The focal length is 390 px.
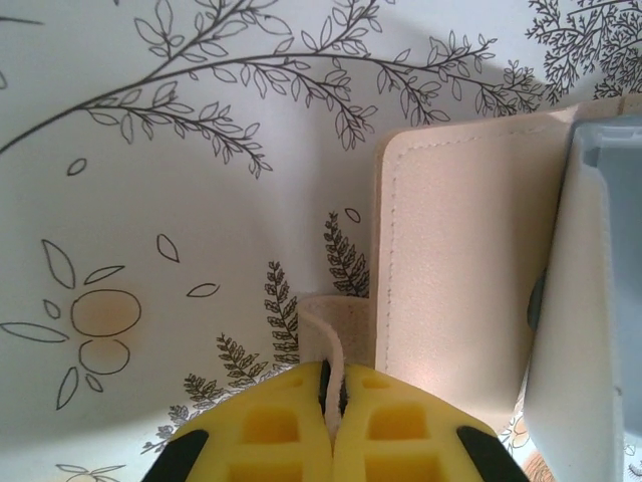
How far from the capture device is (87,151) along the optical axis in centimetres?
7.0

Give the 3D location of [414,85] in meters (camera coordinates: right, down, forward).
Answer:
(0.021, -0.037, 0.092)

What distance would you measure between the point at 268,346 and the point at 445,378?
0.163 ft

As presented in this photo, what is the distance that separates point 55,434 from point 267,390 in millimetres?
49

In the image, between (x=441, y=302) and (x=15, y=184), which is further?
(x=441, y=302)

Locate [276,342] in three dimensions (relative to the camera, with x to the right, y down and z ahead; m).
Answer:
(-0.012, 0.025, 0.098)

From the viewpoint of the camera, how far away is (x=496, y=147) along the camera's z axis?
95mm

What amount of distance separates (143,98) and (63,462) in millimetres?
80

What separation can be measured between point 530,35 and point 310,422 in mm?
107

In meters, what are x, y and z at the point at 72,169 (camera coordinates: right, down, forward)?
(-0.046, -0.013, 0.070)

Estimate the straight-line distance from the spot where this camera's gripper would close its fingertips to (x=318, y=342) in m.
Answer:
0.010

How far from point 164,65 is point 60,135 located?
0.022 metres

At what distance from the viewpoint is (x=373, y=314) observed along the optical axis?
9.2cm

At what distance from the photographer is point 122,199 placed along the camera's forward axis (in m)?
0.075

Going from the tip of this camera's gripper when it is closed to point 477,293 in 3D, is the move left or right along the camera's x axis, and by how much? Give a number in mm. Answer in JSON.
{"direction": "right", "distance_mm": 39}

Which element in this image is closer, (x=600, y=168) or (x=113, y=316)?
(x=113, y=316)

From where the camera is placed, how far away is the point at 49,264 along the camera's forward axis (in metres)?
0.073

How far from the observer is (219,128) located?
0.256 feet

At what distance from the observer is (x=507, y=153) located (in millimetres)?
96

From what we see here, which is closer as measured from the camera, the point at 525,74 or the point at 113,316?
the point at 113,316

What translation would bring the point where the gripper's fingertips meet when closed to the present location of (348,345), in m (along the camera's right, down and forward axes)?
(0.004, -0.007, 0.007)

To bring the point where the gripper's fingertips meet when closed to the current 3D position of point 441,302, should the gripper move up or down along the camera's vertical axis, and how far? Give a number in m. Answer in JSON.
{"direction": "up", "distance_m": 0.019}

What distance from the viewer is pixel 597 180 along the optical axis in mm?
100

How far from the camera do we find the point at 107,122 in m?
0.070

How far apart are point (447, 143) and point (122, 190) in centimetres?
6.9

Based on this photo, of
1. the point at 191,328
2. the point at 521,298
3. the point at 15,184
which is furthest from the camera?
the point at 521,298

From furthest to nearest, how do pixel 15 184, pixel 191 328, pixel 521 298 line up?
pixel 521 298 > pixel 191 328 > pixel 15 184
